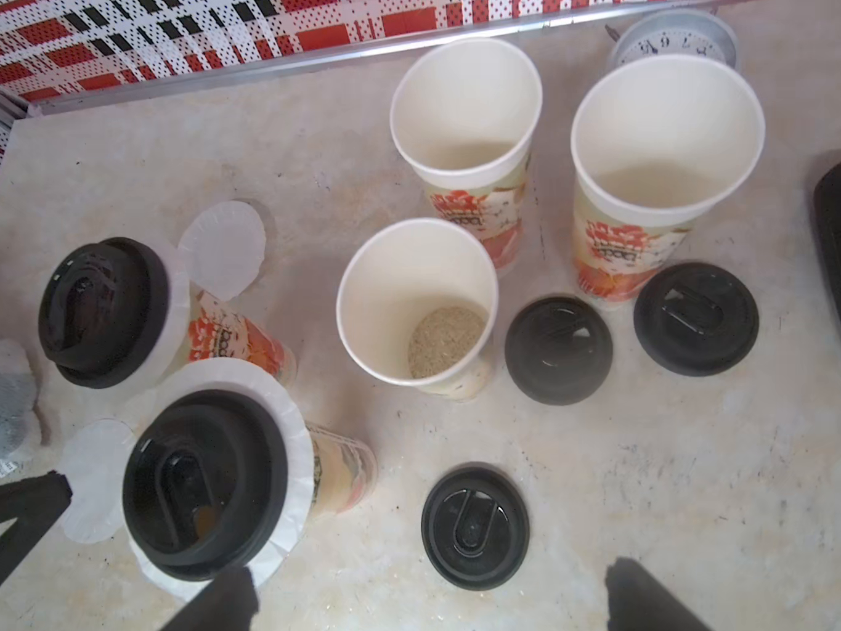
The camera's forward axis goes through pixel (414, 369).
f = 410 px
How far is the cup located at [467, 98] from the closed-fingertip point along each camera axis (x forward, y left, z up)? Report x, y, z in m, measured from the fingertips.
(0.173, -0.027, 0.210)
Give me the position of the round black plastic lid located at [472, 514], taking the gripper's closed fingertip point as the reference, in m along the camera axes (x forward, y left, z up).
(0.242, -0.038, -0.064)
